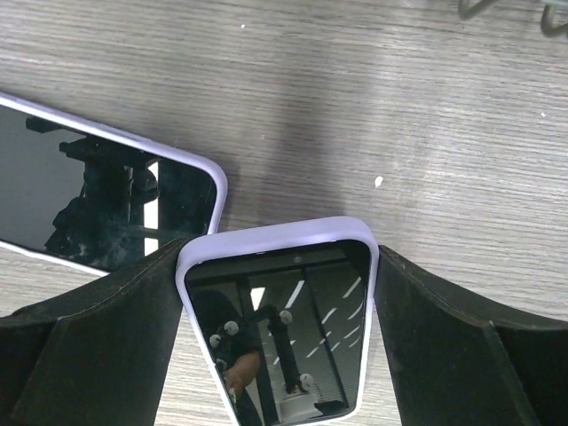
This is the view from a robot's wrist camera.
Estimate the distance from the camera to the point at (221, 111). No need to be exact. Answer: Around 16cm.
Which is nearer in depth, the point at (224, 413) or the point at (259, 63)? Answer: The point at (259, 63).
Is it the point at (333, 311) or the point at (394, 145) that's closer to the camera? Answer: The point at (333, 311).
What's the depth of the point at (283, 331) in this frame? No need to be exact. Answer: Around 15cm.
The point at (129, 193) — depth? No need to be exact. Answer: Around 17cm.
